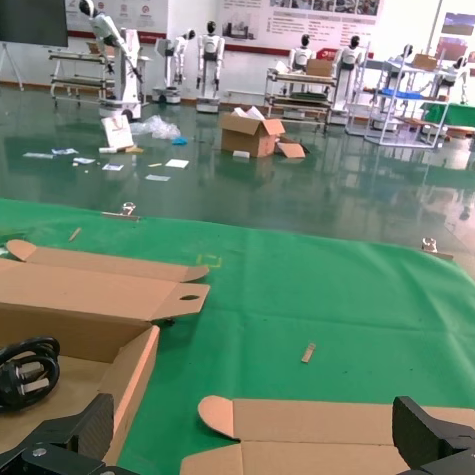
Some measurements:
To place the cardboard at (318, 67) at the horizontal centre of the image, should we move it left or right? left
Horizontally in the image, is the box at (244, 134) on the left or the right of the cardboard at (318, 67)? left
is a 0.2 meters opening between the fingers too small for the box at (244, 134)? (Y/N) Y
